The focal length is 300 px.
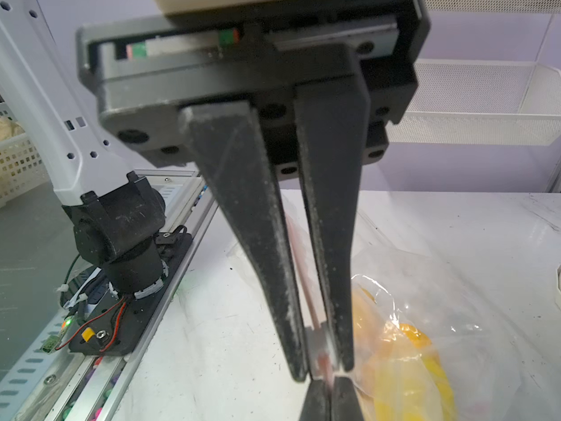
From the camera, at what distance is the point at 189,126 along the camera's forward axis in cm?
8.1

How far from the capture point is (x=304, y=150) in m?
0.082

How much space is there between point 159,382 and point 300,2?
1.192ft

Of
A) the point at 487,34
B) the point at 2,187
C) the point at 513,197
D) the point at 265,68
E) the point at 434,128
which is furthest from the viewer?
the point at 2,187

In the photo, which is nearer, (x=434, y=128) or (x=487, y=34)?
(x=434, y=128)

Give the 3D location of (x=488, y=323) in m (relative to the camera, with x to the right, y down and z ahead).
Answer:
(0.266, 0.135, 0.340)

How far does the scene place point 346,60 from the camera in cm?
8.1

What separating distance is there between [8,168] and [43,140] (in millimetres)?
404

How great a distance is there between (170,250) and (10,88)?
252 millimetres

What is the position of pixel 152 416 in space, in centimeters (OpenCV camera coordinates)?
(-12.2, 18.9, 31.0)

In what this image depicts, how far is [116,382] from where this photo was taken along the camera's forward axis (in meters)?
0.347

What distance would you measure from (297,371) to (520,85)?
2.064ft

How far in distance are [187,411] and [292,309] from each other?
0.289 m

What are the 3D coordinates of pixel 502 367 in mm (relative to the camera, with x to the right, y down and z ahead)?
(250, 165, 295)

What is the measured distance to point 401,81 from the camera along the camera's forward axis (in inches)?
3.61

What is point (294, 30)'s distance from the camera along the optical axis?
85 millimetres

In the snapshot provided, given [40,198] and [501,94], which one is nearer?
[501,94]

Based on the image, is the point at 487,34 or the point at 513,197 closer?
the point at 487,34

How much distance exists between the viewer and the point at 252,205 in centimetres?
8.5

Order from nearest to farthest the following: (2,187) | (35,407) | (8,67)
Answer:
(8,67)
(35,407)
(2,187)

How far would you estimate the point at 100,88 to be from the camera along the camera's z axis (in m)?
0.086

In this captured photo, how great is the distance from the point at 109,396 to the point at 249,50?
38.1 cm

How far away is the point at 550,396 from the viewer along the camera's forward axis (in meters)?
0.265
